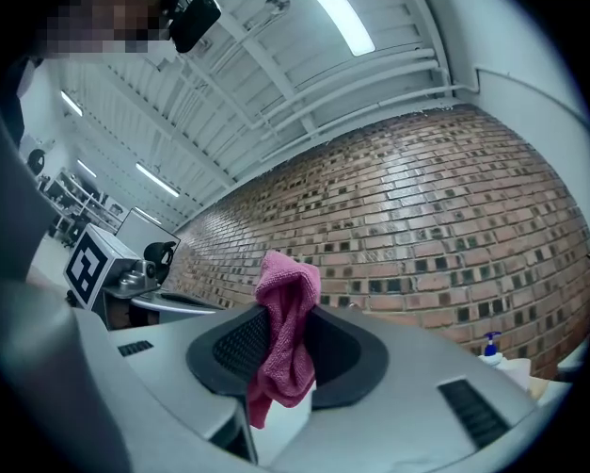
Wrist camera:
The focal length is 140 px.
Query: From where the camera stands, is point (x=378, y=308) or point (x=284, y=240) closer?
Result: point (x=378, y=308)
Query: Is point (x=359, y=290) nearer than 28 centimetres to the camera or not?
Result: no
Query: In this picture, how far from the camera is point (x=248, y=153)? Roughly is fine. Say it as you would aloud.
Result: one hundred ninety-two centimetres
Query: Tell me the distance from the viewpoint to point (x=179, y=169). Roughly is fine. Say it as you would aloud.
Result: two hundred twenty-seven centimetres
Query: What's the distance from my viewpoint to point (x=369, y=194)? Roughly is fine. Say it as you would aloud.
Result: sixty-nine centimetres
